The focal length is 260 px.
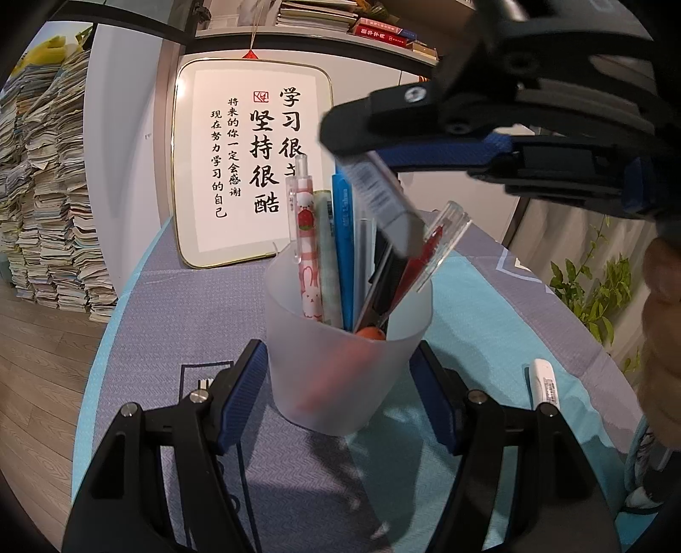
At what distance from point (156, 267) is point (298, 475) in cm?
23.4

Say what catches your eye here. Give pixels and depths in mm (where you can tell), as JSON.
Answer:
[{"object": "white correction pen", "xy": [545, 383], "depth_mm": 159}, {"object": "frosted plastic cup", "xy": [345, 362], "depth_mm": 91}, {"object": "clear red pen", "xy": [430, 255]}, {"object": "blue ruler", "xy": [343, 238], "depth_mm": 126}, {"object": "framed calligraphy board", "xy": [251, 170], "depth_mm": 243}, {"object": "white labelled sleeve", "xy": [383, 200], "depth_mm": 74}]

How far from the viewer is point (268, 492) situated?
9.7 centimetres

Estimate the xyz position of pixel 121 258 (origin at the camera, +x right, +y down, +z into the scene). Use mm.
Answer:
(-597, -53, 517)

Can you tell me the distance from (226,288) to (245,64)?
0.25m

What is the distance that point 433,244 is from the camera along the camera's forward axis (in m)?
0.11

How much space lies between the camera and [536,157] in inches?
2.62

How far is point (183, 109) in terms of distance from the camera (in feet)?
0.61

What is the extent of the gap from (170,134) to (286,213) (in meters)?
0.44

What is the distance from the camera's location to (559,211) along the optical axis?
636 millimetres

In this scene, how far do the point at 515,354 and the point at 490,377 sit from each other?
0.05m

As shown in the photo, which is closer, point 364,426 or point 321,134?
point 321,134

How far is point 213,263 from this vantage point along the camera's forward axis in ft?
0.79

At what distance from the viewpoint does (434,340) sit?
0.21 m

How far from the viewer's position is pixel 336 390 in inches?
3.99

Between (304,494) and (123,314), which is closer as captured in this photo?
(304,494)

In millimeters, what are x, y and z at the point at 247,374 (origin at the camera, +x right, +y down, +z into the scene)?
(-36, 37, 90)

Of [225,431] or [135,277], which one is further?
[135,277]
